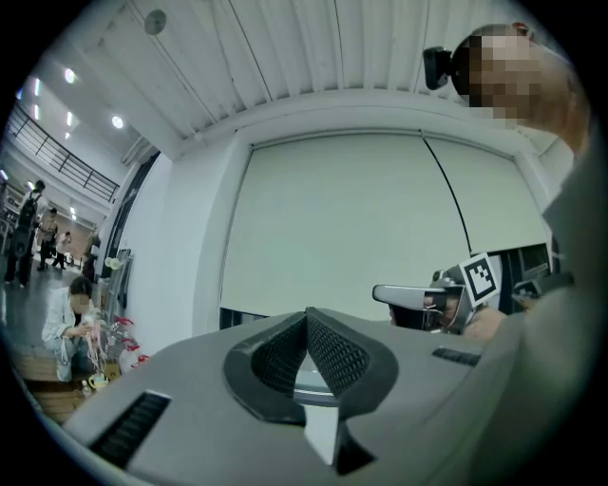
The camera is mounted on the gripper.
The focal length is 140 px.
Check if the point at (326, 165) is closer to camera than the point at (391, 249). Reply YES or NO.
NO

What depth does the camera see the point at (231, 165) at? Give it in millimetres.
~1017 mm

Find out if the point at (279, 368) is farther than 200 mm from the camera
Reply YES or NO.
NO

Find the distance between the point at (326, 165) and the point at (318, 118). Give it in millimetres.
~490 mm

